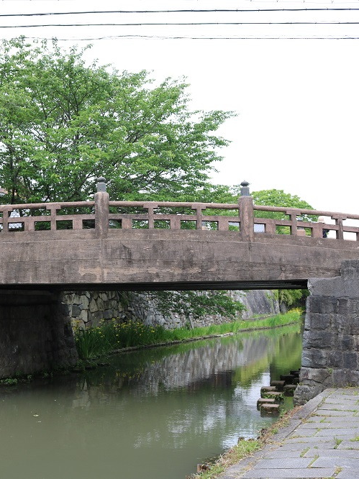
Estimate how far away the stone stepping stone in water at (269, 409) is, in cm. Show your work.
Endpoints: (258, 407), (279, 409)
Actual size ≈ 38.9 cm
Apparent size = sqrt((279 - 258)^2 + (409 - 407)^2) = 21 px
Focal length ≈ 580 px
Distance from the camera = focal length * actual size / apparent size = 580 * 38.9 / 21 = 1074.4 cm
